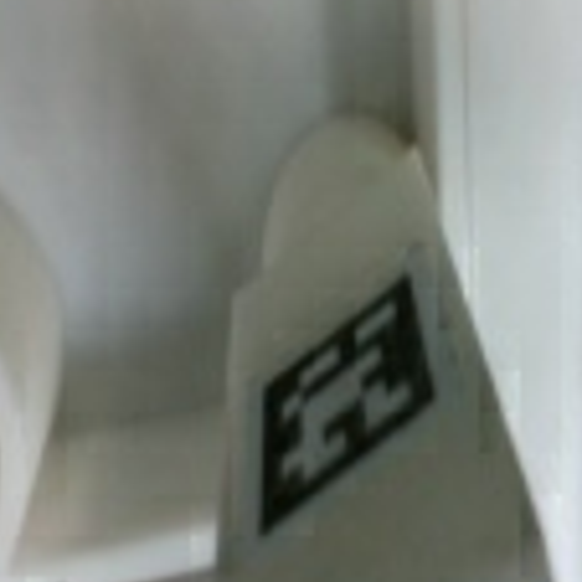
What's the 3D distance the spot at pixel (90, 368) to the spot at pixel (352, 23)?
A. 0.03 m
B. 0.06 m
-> B. 0.06 m
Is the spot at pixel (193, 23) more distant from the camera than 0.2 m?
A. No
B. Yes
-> A. No
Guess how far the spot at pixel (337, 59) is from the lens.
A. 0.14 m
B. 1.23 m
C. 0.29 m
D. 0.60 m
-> A. 0.14 m
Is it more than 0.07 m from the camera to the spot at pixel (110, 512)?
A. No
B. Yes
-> B. Yes
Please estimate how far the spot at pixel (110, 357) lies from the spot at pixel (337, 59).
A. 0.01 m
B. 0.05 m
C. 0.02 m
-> B. 0.05 m
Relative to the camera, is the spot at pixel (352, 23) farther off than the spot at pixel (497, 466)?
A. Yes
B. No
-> A. Yes
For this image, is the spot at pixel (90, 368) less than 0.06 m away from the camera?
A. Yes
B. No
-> B. No
